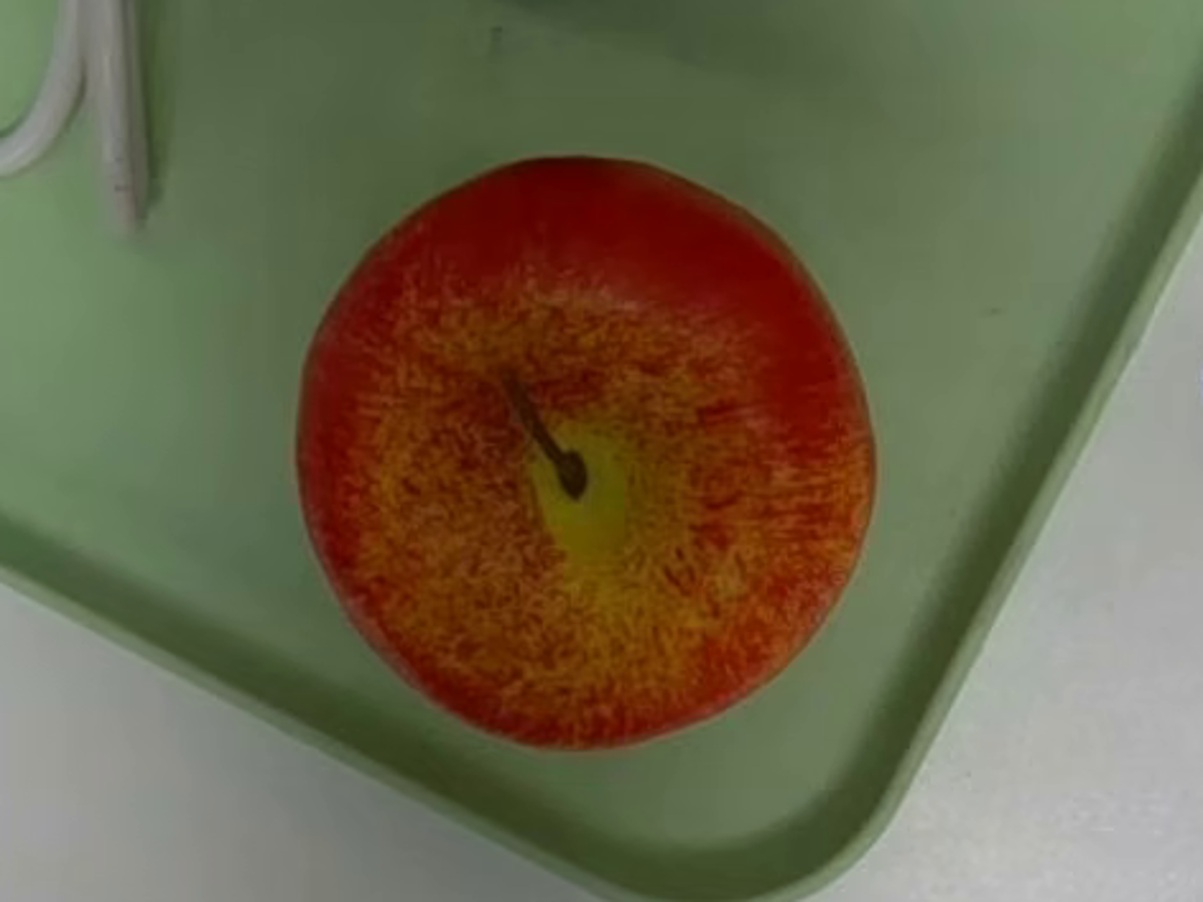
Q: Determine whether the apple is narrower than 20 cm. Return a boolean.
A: true
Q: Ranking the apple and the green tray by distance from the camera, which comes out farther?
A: green tray
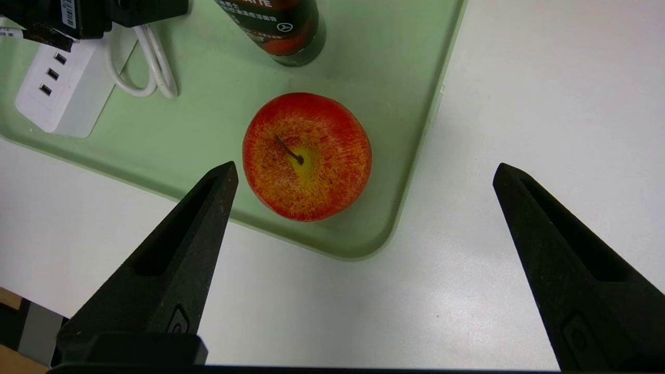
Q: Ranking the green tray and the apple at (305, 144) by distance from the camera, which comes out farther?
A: green tray
